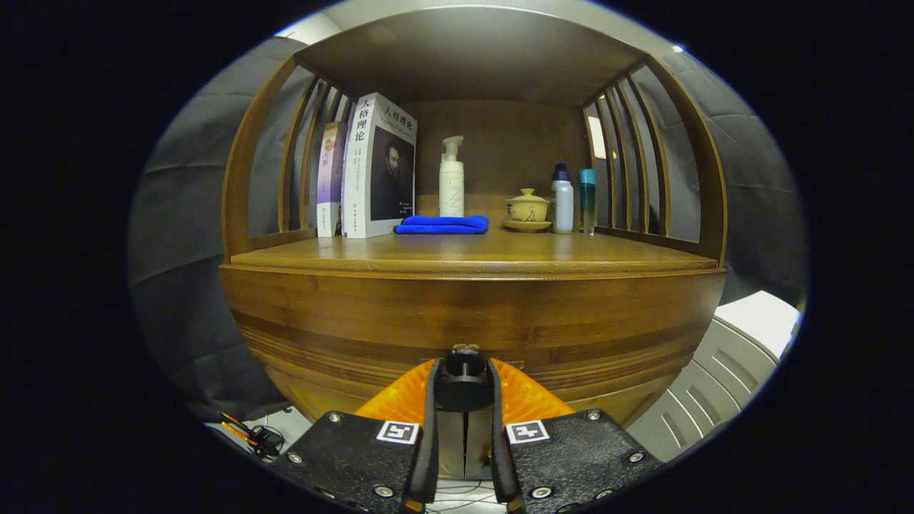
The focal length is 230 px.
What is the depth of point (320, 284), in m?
0.156
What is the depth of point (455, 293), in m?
0.151
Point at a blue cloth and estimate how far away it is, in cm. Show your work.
Pixel: (417, 223)
Endpoints: (400, 224), (488, 224)
Apparent span = 488 − 400 = 88 px
Actual span ≈ 13.5 cm
Distance = focal length × actual span ÷ apparent span = 230 × 13.5 ÷ 88 = 35.3 cm
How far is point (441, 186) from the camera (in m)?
0.381
